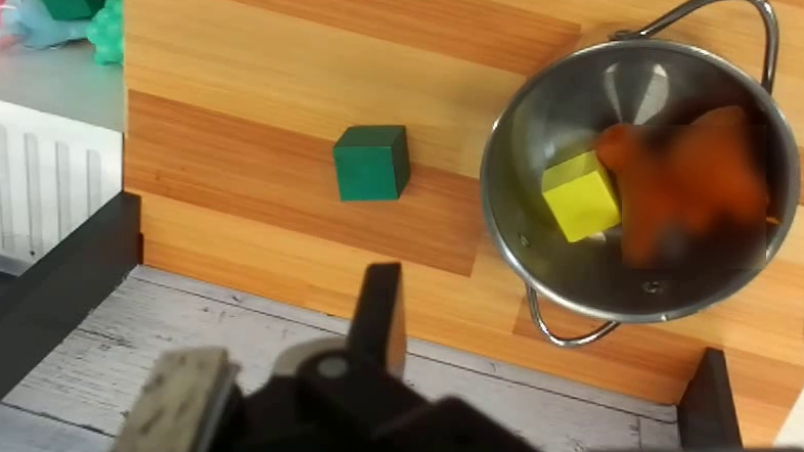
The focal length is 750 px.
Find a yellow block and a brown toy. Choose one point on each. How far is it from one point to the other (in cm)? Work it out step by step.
Yellow block: at (581, 201), depth: about 34.2 cm
Brown toy: at (707, 181), depth: about 32.3 cm
Gap across the image: about 5.2 cm
Depth gap = 34.2 - 32.3 = 1.9 cm
Straight-line distance = sqrt(gap across the image^2 + depth gap^2) = sqrt(5.2^2 + 1.9^2) = 5.5 cm
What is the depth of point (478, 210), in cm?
38.9
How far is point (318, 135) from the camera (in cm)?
38.4
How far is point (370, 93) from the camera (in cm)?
36.9
